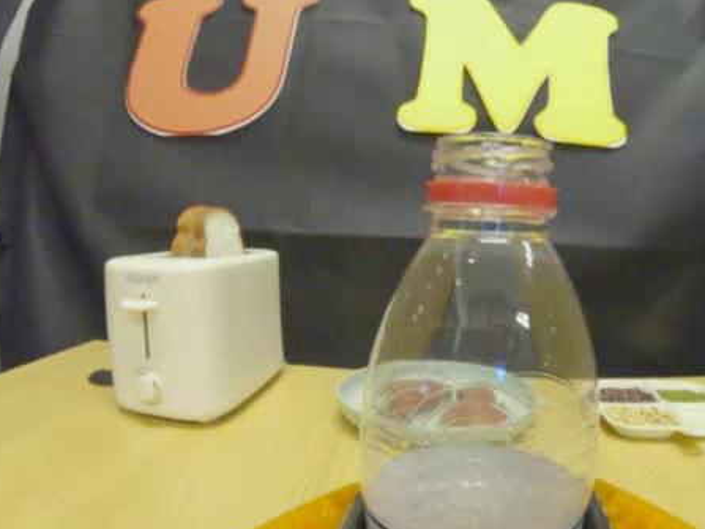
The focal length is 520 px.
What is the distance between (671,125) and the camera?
0.674m

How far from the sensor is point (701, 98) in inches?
26.30

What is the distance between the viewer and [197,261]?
43.9 cm

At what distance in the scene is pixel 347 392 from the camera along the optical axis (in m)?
0.467

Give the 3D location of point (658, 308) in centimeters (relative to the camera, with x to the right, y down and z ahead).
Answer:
(45.3, 7.2, 67.2)

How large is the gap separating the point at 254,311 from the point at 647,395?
41.8 centimetres

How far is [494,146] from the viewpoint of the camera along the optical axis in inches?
4.19

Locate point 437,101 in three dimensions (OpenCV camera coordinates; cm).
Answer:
(11.3, -27.1, 70.9)

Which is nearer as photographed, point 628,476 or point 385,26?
point 628,476

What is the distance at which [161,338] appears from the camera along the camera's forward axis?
0.415 meters

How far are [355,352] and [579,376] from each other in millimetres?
613

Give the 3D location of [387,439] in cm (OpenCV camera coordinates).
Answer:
(0.6, 4.4, 10.7)

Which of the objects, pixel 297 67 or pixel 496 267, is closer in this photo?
pixel 496 267

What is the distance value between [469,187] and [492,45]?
2.379 feet

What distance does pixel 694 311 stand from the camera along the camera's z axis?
667mm

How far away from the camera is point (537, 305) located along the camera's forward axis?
0.338 feet

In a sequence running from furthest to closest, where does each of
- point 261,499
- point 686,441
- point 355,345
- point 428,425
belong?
point 355,345, point 686,441, point 261,499, point 428,425

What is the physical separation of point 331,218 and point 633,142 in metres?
0.467

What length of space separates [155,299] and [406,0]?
634mm

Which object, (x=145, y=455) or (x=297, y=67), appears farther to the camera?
(x=297, y=67)

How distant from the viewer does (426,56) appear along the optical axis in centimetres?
71.3

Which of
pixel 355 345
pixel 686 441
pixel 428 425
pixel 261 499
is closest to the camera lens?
pixel 428 425

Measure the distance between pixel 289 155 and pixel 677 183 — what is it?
584 millimetres
